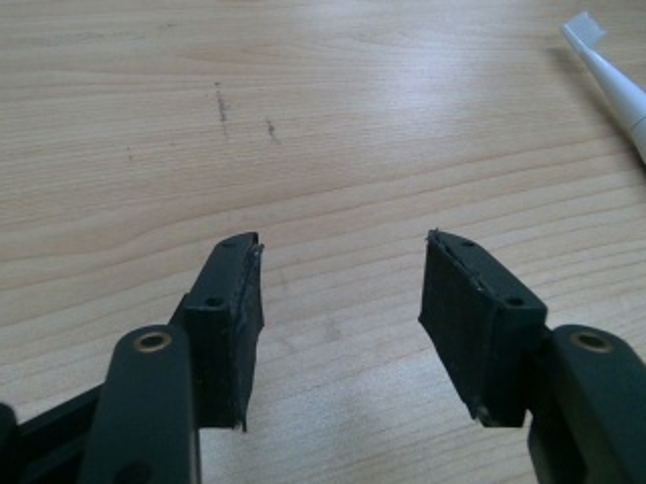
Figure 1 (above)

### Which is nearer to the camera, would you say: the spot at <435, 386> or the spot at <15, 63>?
spot at <435, 386>

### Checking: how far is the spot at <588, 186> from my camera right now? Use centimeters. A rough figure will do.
20

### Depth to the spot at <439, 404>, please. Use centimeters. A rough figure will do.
14

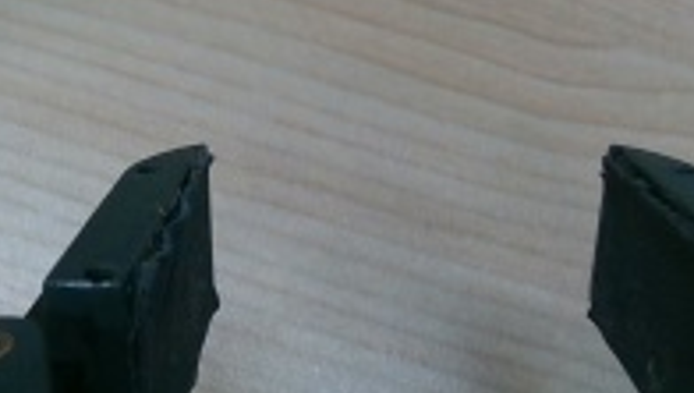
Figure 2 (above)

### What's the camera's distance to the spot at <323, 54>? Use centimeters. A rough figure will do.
15

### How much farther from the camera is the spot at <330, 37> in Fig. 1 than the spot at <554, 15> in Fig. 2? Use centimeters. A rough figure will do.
9

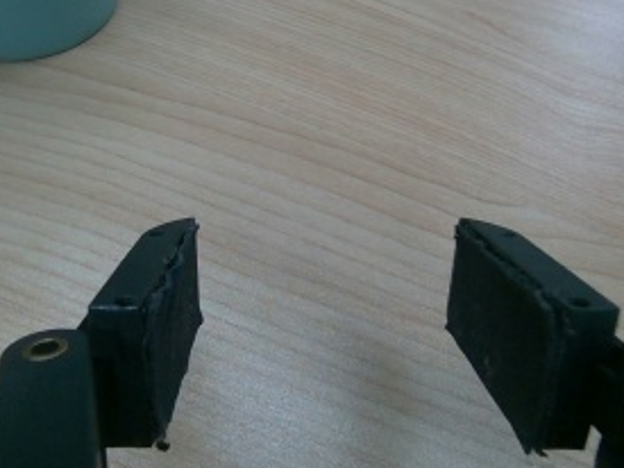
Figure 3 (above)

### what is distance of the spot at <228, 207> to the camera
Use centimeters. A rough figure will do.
14

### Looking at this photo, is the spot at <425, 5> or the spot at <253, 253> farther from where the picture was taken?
spot at <425, 5>

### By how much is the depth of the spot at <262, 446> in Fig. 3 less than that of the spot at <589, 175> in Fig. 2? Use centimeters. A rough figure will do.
3

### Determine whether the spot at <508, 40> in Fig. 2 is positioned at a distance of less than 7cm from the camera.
No

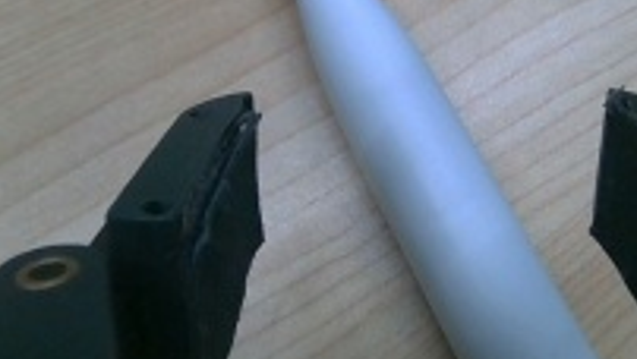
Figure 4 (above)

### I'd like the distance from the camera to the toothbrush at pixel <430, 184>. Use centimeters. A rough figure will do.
14

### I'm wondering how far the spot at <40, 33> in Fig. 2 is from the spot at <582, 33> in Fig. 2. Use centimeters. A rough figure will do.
11

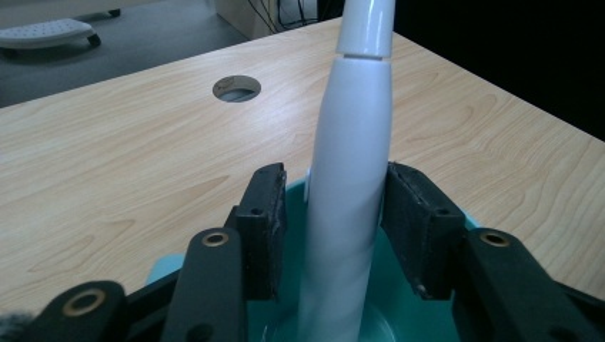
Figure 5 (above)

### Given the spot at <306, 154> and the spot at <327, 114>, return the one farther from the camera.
spot at <306, 154>

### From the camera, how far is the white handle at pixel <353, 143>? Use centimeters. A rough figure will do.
9

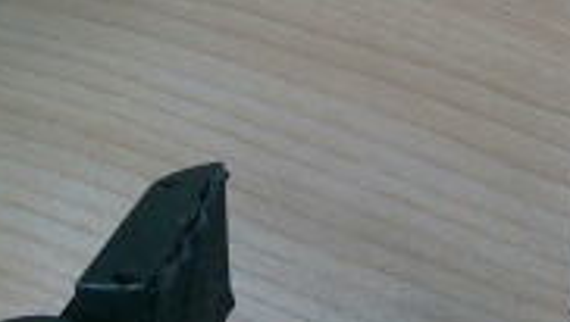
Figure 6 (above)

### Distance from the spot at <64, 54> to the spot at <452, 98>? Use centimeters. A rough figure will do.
9

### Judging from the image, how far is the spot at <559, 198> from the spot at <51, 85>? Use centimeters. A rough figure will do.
11

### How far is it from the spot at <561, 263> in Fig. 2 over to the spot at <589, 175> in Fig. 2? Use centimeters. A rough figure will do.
2

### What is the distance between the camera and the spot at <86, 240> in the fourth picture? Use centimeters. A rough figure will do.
16

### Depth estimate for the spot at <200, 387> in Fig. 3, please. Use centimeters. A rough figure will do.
12

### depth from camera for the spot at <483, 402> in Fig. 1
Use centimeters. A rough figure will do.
8

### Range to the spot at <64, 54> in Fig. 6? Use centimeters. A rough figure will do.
16

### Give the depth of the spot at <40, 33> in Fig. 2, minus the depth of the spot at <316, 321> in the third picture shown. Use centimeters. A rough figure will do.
2

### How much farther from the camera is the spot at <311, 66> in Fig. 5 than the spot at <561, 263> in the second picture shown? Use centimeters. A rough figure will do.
22

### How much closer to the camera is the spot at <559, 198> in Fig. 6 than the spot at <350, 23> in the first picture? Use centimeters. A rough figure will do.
12

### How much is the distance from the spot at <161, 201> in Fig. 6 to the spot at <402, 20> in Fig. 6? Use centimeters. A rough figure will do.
10

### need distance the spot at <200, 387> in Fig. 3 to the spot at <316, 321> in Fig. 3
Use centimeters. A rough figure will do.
3

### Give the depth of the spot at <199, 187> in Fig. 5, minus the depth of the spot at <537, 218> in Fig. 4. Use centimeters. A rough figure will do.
7

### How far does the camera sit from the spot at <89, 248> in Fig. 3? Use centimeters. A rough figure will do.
13

